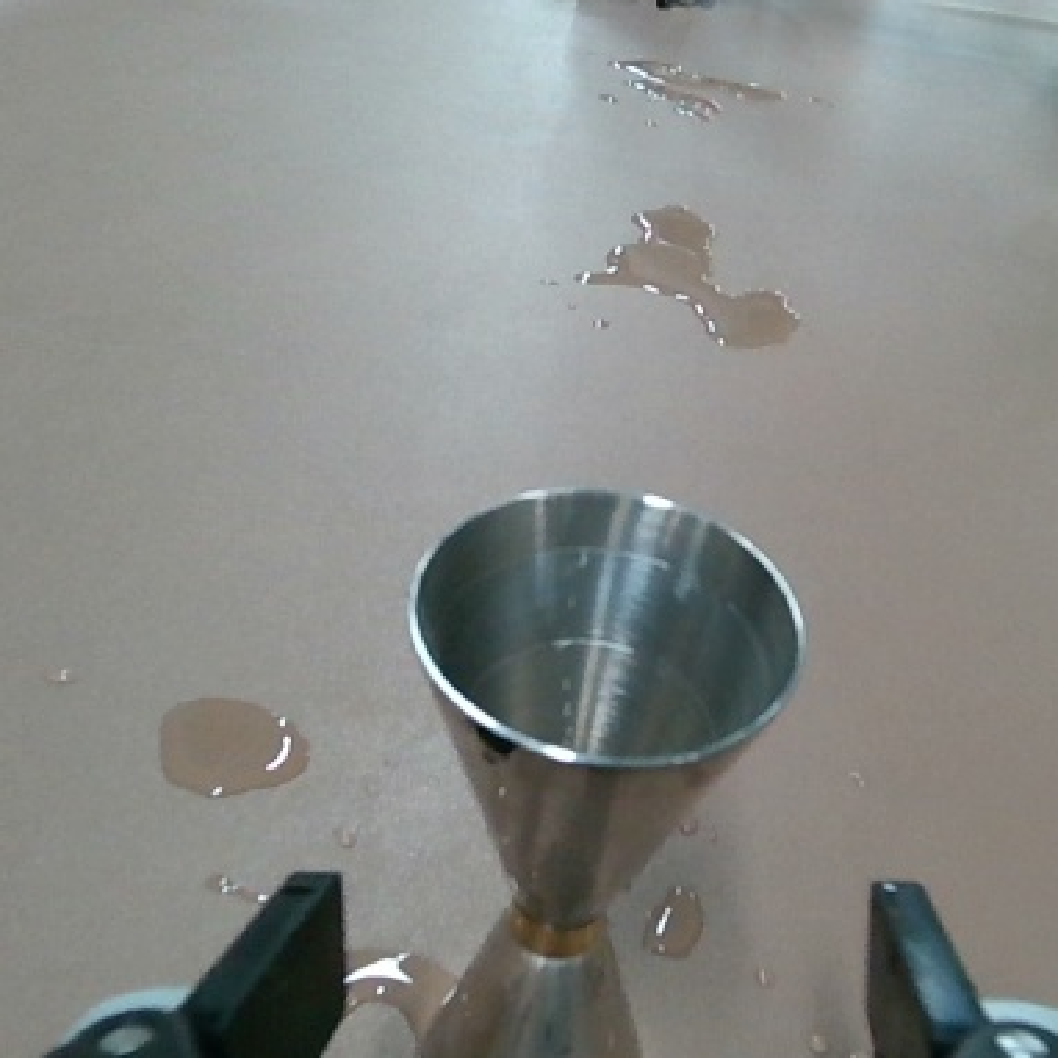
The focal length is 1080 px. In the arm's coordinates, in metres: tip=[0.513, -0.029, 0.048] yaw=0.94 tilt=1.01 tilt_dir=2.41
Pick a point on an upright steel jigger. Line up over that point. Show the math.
Upright steel jigger: at (596, 785)
Going straight down, the gripper lands at: (601, 972)
Gap right in the image ≈ -0.006 m
Gap up in the image ≈ -0.014 m (measured parallel to the ground, though from here the point appears above the landing spot)
Image right, in the arm's axes = (cos(yaw), sin(yaw)) = (cos(0.94), sin(0.94)) = (0.590, 0.808)
Image up, in the arm's axes = (-sin(yaw), cos(yaw)) = (-0.808, 0.590)
Move = gap right * image right + gap up * image up = -0.006 * (0.590, 0.808) + (-0.014) * (-0.808, 0.590) = (0.008, -0.013) m
Target = tip + move = (0.513, -0.029) + (0.008, -0.013) = (0.521, -0.042) m
Length of the move = sqrt(0.008^2 + (-0.013)^2) = 0.015 m
Lined up before the move (within 0.02 m)? 0.015 < 0.02, so yes
